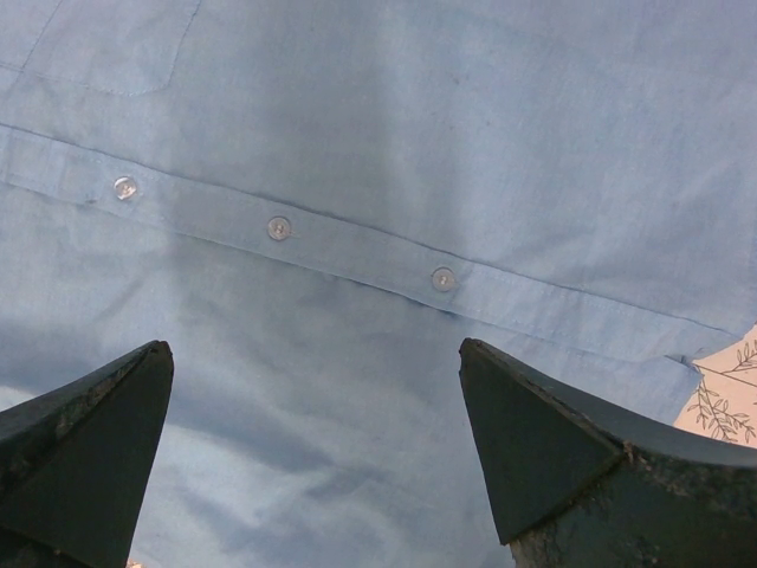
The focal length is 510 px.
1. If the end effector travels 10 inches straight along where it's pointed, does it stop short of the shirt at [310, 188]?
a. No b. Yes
a
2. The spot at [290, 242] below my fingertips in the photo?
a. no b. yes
a
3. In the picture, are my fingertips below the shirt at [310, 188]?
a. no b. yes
b
